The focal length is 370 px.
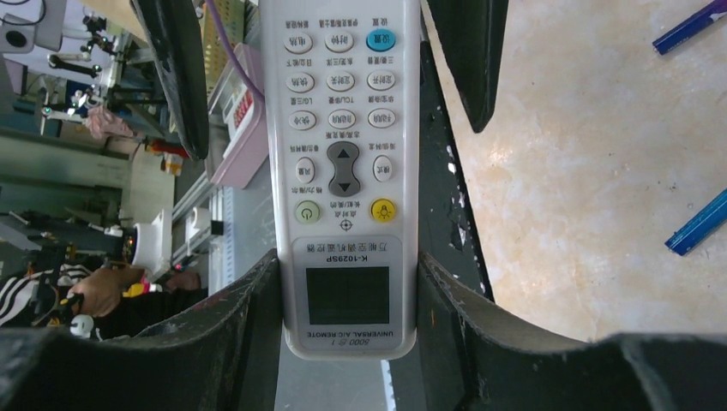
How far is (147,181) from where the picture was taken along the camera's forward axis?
3879 millimetres

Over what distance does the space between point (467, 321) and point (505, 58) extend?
0.946 ft

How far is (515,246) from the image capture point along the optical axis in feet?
0.923

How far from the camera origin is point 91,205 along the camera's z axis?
162.27 inches

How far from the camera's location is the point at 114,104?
8.911 feet

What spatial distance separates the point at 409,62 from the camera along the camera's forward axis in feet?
0.367

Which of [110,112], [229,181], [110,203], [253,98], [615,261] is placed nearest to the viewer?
[615,261]

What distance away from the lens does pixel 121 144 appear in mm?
4152

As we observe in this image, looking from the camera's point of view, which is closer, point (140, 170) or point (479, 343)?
point (479, 343)

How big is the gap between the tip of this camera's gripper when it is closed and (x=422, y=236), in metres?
0.208

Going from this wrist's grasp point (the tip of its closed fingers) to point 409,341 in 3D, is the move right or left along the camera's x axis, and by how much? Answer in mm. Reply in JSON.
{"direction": "right", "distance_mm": 20}

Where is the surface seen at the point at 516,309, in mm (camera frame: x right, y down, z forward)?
(114, 76, 274)

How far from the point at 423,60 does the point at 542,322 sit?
10.55 inches

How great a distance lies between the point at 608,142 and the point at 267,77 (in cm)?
23.0

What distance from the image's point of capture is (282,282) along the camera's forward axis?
0.128 meters

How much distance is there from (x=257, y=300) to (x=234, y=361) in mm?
20

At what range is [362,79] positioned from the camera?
0.371 ft

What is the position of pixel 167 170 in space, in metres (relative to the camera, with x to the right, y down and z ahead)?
(-2.014, -0.382, 3.786)

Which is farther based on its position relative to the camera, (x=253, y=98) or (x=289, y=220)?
(x=253, y=98)

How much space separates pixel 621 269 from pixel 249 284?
0.751 ft

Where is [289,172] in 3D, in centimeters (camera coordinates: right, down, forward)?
(-2.4, -1.1, 11.9)

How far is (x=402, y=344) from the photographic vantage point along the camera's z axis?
13.4cm

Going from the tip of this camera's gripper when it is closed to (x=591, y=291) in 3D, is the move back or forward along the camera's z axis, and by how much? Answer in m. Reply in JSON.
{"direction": "forward", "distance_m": 0.089}

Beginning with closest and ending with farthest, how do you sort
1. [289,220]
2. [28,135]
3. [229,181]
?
1. [289,220]
2. [229,181]
3. [28,135]

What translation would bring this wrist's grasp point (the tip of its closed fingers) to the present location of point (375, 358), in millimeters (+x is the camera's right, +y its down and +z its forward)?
(8, 35, -13)

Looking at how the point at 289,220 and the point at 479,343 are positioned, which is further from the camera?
the point at 289,220

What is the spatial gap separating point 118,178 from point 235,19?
4.284m
